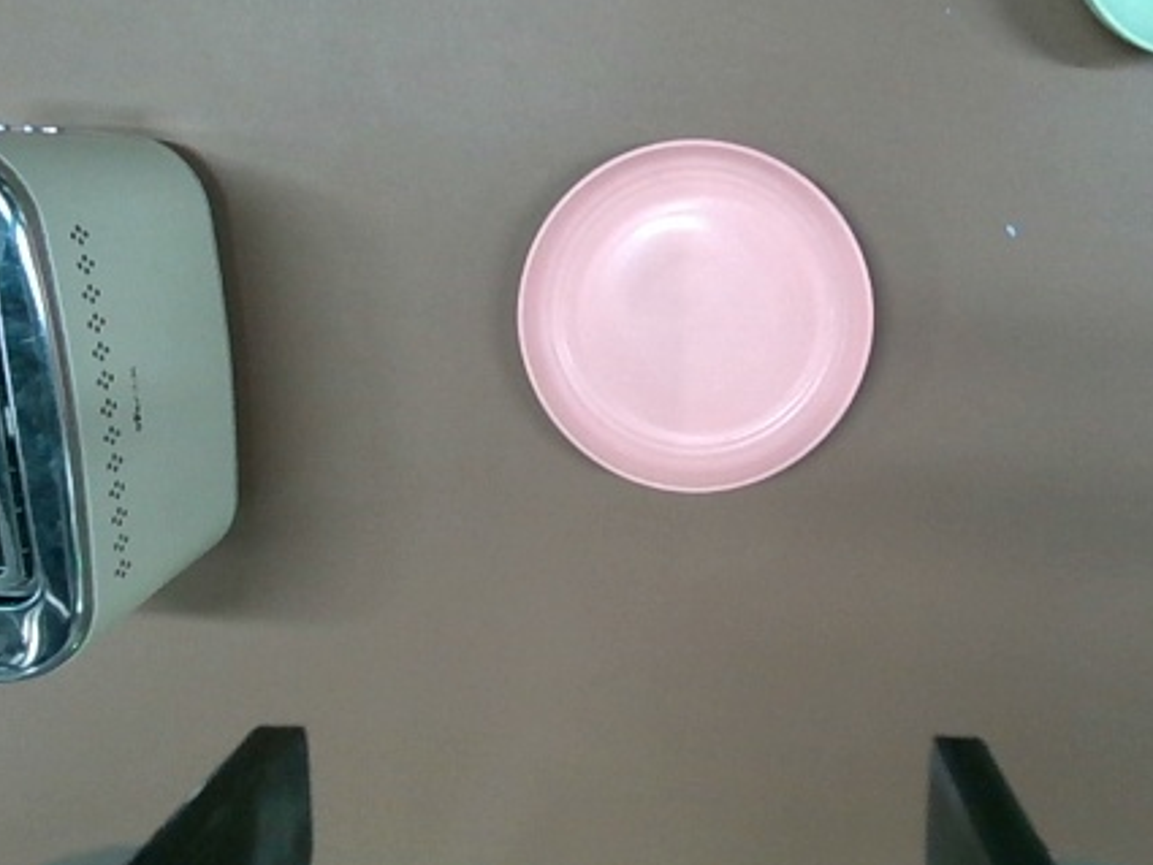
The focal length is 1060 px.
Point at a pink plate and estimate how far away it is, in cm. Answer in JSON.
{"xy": [695, 313], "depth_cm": 60.9}
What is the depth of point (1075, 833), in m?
0.674
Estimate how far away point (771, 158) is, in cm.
58.1
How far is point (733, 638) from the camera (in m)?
0.653
